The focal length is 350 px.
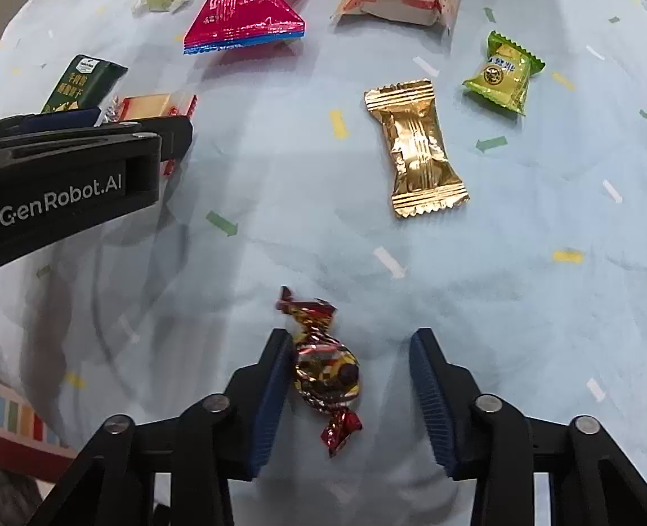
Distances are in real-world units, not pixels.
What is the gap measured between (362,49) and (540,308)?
142 millimetres

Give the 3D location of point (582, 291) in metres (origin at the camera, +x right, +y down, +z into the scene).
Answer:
(0.109, 0.014, 0.118)

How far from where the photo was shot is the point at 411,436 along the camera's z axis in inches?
4.64

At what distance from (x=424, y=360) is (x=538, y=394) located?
0.206ft

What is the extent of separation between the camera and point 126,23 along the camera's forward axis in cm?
16.5

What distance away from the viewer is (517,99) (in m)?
0.124

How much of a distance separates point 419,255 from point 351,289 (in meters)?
0.029

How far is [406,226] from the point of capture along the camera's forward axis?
130 mm

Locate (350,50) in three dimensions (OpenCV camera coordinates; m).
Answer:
(0.011, -0.101, 0.143)

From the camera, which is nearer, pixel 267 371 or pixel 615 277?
pixel 267 371

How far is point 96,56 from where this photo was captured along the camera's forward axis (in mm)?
163

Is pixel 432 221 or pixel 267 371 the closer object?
pixel 267 371

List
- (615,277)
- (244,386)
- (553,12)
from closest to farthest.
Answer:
(244,386) < (615,277) < (553,12)

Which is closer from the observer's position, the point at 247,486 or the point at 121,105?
the point at 247,486

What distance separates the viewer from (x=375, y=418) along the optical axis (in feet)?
0.395

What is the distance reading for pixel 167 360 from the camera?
13.2cm

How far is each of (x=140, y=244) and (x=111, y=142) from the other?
8.1cm

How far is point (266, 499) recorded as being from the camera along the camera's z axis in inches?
4.71

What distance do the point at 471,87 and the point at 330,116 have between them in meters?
0.064

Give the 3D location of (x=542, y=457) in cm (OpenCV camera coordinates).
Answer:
(5.0, 4.7, 6.1)

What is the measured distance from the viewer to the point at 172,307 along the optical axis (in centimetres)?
13.5

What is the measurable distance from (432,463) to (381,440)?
0.077ft

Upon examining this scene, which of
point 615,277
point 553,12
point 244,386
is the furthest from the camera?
point 553,12
